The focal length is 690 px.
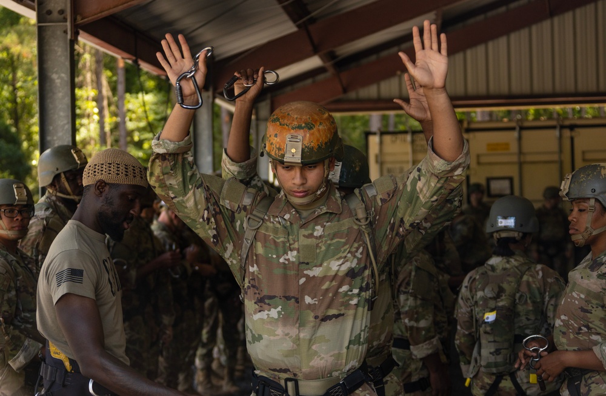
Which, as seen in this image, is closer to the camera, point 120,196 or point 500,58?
point 120,196

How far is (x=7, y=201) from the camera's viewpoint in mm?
4434

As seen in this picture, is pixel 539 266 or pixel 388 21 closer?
pixel 539 266

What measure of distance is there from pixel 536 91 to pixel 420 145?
8.07ft

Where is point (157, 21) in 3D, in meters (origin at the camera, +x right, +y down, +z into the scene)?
(-1.62, -1.97, 7.77)

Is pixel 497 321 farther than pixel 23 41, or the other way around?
pixel 23 41

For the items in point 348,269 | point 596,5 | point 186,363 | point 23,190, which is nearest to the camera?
point 348,269

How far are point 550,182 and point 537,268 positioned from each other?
293 inches

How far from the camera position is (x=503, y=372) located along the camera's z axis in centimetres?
485

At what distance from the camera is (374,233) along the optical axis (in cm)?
323

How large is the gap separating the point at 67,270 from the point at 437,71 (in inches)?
74.9

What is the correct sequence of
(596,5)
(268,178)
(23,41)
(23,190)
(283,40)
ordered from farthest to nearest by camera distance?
(23,41) > (268,178) > (596,5) > (283,40) > (23,190)

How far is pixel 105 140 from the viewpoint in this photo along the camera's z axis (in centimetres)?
2373

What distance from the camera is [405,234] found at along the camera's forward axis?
10.5 ft

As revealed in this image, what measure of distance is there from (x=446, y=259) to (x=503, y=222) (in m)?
2.53

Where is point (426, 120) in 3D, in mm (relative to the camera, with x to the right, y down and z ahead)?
(593, -370, 3344)

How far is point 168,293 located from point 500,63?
800 cm

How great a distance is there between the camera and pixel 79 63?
25.4m

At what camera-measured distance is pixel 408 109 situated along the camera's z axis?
3363 mm

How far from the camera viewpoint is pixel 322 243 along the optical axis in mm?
3146

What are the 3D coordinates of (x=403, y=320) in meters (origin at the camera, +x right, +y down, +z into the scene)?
(0.80, 0.97, 5.51)

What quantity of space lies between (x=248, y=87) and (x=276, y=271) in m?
0.96

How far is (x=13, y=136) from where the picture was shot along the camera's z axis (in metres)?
24.7
